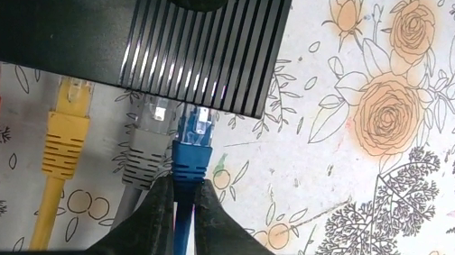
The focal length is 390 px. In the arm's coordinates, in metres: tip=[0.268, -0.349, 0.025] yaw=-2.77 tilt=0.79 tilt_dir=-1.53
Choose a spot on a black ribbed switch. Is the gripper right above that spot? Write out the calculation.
Black ribbed switch: pixel (75, 0)
Spot straight below the gripper: (175, 180)
Offset right in the image ≈ -0.038 m
Offset up in the image ≈ 0.063 m
Image right, in the arm's axes = (cos(yaw), sin(yaw)) = (cos(-2.77), sin(-2.77)) = (-0.932, -0.363)
Image up, in the arm's axes = (-sin(yaw), cos(yaw)) = (0.363, -0.932)
Move = offset right × image right + offset up × image up = -0.038 × (-0.932, -0.363) + 0.063 × (0.363, -0.932) = (0.058, -0.045) m
Goal = tip + move = (0.268, -0.349) + (0.058, -0.045) = (0.326, -0.394) m
Distance to move = √(0.058² + (-0.045)²) = 0.073 m
Lined up (within 0.02 m)? 0.073 ≥ 0.02, so no
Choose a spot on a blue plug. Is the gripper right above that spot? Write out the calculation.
Blue plug: pixel (193, 154)
Spot straight below the gripper: (175, 180)
Offset right in the image ≈ 0.001 m
Offset up in the image ≈ 0.014 m
Image right, in the arm's axes = (cos(yaw), sin(yaw)) = (cos(-2.77), sin(-2.77)) = (-0.932, -0.363)
Image up, in the arm's axes = (-sin(yaw), cos(yaw)) = (0.363, -0.932)
Move = offset right × image right + offset up × image up = 0.001 × (-0.932, -0.363) + 0.014 × (0.363, -0.932) = (0.004, -0.013) m
Goal = tip + move = (0.268, -0.349) + (0.004, -0.013) = (0.272, -0.362) m
Distance to move = √(0.004² + (-0.013)²) = 0.014 m
Lined up (within 0.02 m)? 0.014 < 0.02, so yes
